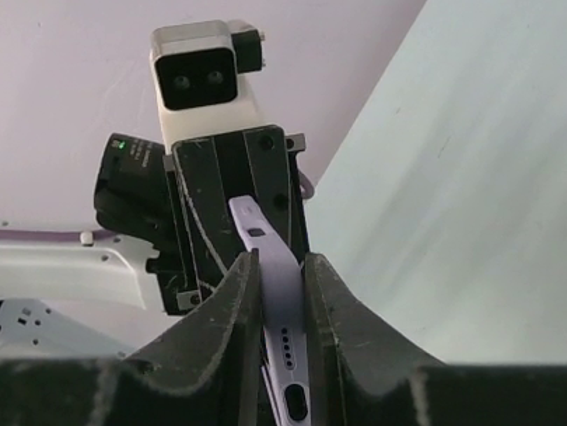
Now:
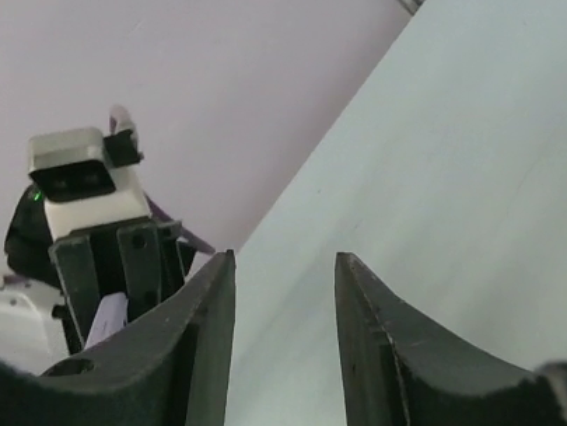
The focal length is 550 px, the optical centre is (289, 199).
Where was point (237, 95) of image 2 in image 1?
[298, 13]
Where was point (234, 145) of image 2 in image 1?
[301, 68]
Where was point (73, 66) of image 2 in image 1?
[120, 6]
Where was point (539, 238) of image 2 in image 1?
out of view
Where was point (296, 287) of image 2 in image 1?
[380, 220]
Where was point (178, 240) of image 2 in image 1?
moved
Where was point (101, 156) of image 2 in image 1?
moved
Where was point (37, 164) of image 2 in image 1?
moved
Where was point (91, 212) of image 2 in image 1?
moved
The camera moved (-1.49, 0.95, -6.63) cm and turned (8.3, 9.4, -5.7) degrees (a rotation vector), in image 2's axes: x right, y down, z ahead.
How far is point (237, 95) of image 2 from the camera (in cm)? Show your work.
In image 1: (298, 13)
Lens distortion: small
With the camera's turn undone = (298, 13) rotated by (-8.3, -9.4, 5.7) degrees = (223, 94)
Disparity in x = 223 - 237 = -14 px
Pixels from centre = 223 - 289 = -66 px
Depth = (focal length × move right - pixels from centre × move ahead) / disparity = (550 × (-1.49) - (-66) × (-6.63)) / (-14) = (-819.5 - 437.58) / (-14) = -1257.08 / (-14) = 89.8 cm
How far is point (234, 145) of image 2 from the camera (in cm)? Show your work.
In image 1: (301, 68)
Lens distortion: small
With the camera's turn undone = (301, 68) rotated by (-8.3, -9.4, 5.7) degrees = (220, 147)
Disparity in x = 220 - 234 = -14 px
Pixels from centre = 220 - 289 = -69 px
Depth = (focal length × move right - pixels from centre × move ahead) / disparity = (550 × (-1.49) - (-69) × (-6.63)) / (-14) = (-819.5 - 457.47) / (-14) = -1276.97 / (-14) = 91.2 cm
